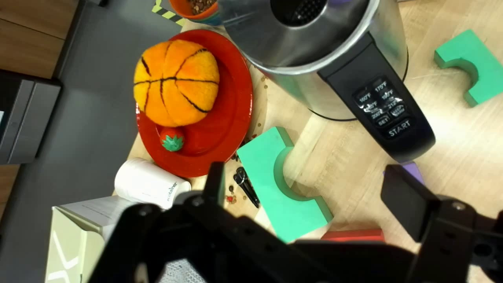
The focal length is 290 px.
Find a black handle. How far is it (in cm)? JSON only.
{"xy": [364, 79], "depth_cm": 19.8}
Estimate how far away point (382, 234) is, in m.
0.367
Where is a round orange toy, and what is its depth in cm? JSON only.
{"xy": [177, 76], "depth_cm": 42.5}
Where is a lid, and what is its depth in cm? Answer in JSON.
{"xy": [285, 32], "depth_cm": 19.6}
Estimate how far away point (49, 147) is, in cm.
240.3
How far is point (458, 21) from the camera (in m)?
0.347
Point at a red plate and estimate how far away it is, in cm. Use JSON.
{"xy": [215, 135], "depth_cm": 49.9}
